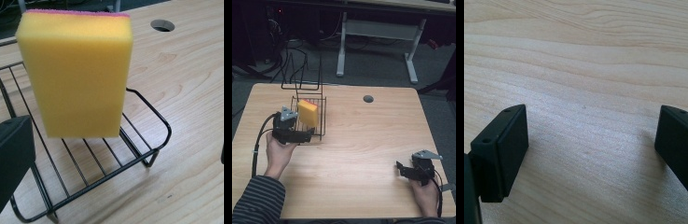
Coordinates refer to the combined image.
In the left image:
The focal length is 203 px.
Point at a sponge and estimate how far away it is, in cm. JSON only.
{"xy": [78, 70], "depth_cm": 13.5}
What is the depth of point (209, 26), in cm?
42.1
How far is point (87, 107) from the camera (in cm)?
16.3
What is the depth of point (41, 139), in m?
0.231
